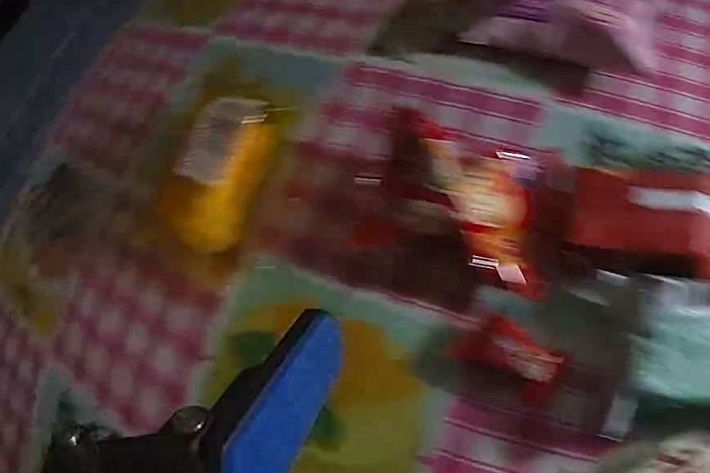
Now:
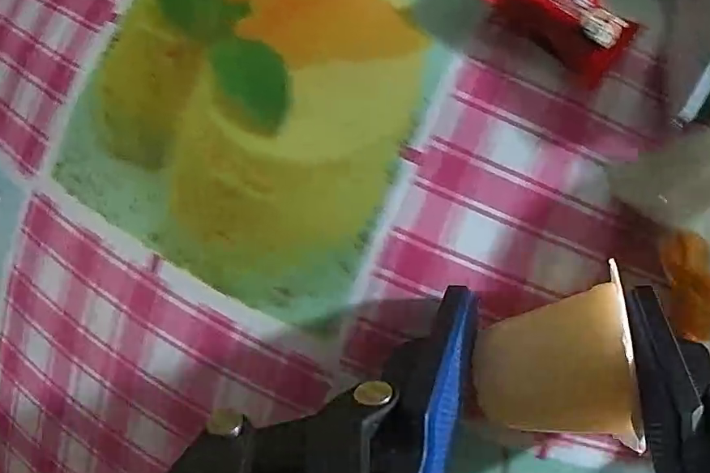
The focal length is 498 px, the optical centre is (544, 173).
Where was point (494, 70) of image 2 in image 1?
[471, 400]
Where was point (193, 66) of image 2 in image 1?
hidden
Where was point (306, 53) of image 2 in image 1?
[345, 397]
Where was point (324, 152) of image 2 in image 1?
[367, 461]
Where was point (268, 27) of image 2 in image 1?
hidden
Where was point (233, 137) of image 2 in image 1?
[307, 451]
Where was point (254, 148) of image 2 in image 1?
[322, 458]
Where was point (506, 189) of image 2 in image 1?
out of view
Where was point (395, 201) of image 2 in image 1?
out of view
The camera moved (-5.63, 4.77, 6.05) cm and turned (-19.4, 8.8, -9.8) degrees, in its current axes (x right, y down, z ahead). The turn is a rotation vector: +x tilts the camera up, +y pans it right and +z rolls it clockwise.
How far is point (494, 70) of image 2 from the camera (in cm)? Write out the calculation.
Same point in image 1: (471, 400)
Lens distortion: too large to triangulate
Depth by eye ≈ 14.1 cm
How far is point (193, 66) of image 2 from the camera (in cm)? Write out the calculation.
Same point in image 1: hidden, so can't triangulate
Depth by eye ≈ 11.9 cm
